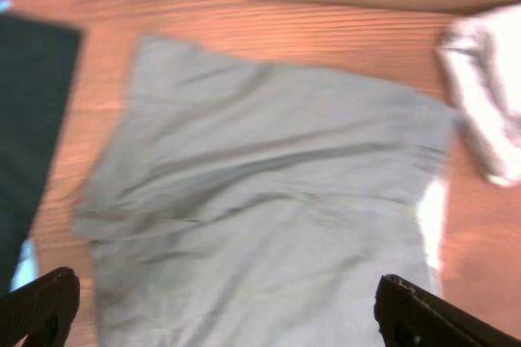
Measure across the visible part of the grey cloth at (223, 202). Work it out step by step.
Physical size: about 49.4 cm
Opposite edges: (87, 186), (416, 225)
Size in the image = sqrt((416 - 87)^2 + (225 - 186)^2) = 331 px
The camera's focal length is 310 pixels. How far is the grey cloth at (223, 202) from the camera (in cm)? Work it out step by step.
Distance = focal length * physical size / size in the image = 310 * 49.4 / 331 = 46.3 cm
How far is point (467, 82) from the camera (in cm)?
50.5
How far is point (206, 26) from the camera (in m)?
0.445
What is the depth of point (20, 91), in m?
0.373
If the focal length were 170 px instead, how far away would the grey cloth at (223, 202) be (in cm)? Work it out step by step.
Distance = focal length * physical size / size in the image = 170 * 49.4 / 331 = 25.4 cm
